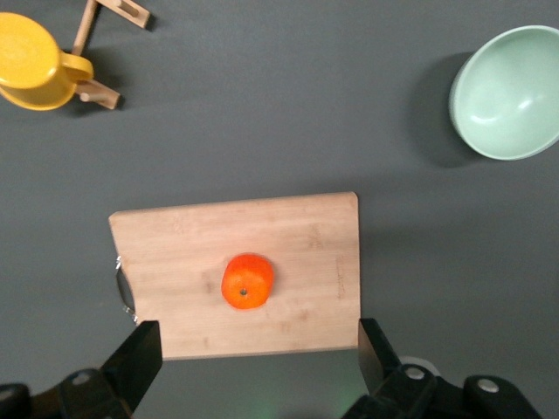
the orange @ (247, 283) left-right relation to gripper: Left.
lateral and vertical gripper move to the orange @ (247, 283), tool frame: Left by 3.3 cm / down by 4.6 cm.
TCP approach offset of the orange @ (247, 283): 25.0 cm.
